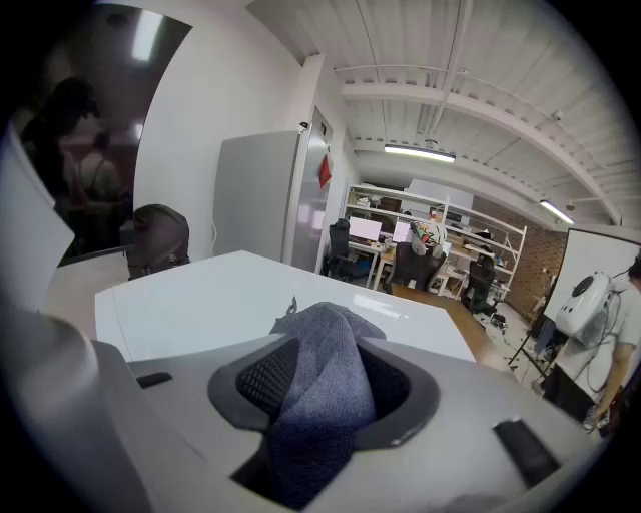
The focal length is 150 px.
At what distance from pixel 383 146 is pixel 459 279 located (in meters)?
3.137

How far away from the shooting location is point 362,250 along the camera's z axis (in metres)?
2.808

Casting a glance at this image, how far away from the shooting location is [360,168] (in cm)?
333.8

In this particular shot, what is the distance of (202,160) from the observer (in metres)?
0.630

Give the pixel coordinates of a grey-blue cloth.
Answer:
(326, 376)

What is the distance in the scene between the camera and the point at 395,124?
1.904 m

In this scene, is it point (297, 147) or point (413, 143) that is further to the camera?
point (413, 143)

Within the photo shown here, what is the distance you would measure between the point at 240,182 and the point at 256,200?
148 mm

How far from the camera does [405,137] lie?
2184 millimetres

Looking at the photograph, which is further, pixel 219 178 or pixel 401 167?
pixel 401 167

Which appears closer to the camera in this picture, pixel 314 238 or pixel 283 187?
pixel 283 187

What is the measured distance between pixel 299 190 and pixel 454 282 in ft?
11.736

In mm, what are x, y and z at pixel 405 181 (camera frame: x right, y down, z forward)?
(2203, -2014, 3479)

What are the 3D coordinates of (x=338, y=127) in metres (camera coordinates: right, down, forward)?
(0.197, -1.610, 1.530)

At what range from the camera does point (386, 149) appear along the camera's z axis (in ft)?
6.906

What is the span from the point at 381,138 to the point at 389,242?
7.006 feet

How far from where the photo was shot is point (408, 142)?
230.8 cm

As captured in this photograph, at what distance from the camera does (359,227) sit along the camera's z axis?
281.5 centimetres
